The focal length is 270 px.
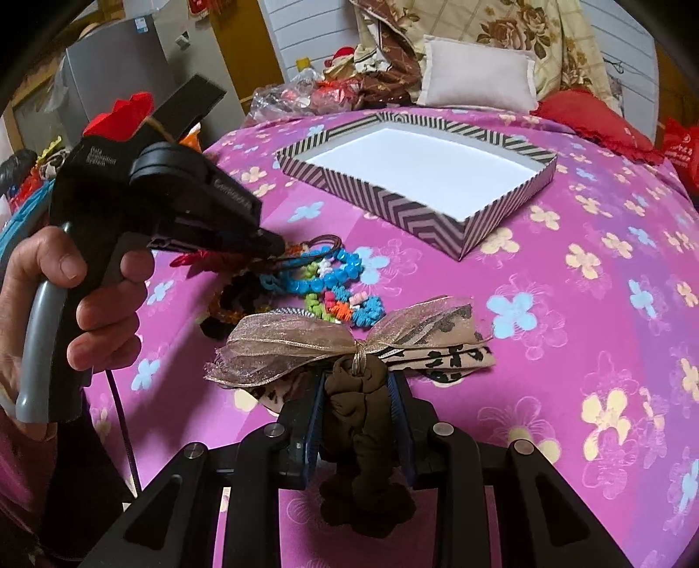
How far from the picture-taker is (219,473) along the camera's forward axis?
0.061 m

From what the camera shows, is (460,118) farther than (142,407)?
Yes

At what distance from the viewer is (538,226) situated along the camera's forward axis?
0.198m

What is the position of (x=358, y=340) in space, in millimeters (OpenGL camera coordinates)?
(3, -14, -125)

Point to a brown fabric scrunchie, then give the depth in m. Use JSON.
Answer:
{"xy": [358, 420], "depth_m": 0.101}

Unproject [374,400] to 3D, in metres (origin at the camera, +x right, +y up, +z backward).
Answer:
(0.009, -0.037, -0.107)

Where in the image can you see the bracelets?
(332, 280)

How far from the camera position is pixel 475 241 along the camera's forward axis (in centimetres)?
18.9

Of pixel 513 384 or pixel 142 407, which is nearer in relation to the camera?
pixel 513 384

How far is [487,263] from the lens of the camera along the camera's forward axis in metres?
0.185

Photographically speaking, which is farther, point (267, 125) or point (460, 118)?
point (267, 125)

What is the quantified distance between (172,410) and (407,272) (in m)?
0.207

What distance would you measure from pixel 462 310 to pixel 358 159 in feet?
1.033

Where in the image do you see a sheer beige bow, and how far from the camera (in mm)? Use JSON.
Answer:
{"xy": [306, 345], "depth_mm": 118}

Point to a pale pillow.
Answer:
(481, 74)

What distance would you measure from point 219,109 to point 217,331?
5.648ft

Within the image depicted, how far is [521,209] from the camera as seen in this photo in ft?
0.711

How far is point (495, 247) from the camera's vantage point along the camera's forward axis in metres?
0.192

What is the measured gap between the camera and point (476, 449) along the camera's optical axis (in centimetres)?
6.3

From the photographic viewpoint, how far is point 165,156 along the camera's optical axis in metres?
0.081

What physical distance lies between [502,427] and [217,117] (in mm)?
1910
